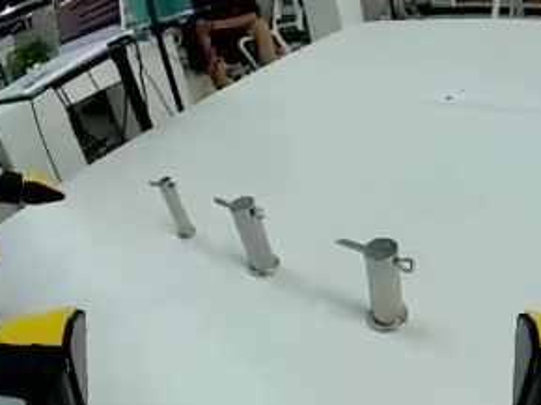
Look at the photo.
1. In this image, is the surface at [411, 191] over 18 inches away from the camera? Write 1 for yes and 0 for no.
0
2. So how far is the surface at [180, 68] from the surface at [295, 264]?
85.0 inches
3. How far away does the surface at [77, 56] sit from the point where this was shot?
25.0 inches
